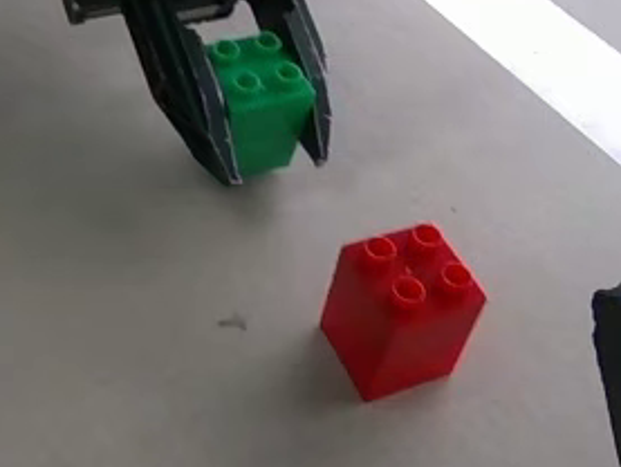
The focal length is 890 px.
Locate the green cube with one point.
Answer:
(265, 104)

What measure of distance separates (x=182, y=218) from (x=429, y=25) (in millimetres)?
159

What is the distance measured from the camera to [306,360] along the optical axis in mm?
251

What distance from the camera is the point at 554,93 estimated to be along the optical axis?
0.359 metres

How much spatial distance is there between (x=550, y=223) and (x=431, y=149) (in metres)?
0.048

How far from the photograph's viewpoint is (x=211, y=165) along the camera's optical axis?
0.273 meters

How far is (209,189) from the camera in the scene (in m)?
0.290

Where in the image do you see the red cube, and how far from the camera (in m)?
[404, 308], 0.221 m

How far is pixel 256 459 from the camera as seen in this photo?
228 millimetres

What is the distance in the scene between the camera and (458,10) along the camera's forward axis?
0.392 m

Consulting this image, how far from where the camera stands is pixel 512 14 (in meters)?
0.396

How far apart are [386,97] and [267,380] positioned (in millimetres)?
136

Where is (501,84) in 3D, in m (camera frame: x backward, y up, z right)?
(-0.357, 0.059, 0.075)

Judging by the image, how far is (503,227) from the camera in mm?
300

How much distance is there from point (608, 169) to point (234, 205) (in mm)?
140

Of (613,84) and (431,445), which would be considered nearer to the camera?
(431,445)

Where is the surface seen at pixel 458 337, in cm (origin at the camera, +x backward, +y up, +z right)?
(-23.7, -2.8, 3.8)

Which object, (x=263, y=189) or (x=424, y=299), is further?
(x=263, y=189)

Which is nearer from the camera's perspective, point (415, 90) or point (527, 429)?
point (527, 429)
